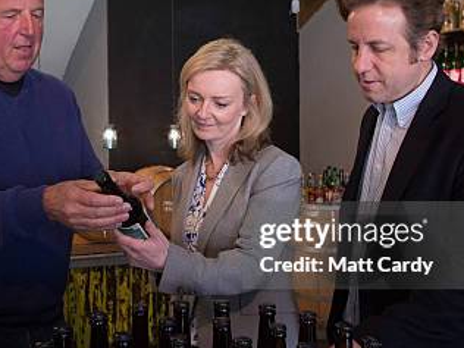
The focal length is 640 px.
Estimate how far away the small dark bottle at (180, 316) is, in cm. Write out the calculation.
Opposite edges: (181, 299), (183, 336)
True span ≈ 7.9 cm
Span in pixels = √((183 - 181)² + (336 - 299)²) = 37 px
Distance = focal length · true span / span in pixels = 640 · 7.9 / 37 = 136.6 cm
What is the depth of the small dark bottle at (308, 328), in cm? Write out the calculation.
Opposite edges: (308, 310), (308, 344)
True span ≈ 6.9 cm
Span in pixels = 344 - 310 = 34 px
Distance = focal length · true span / span in pixels = 640 · 6.9 / 34 = 129.9 cm
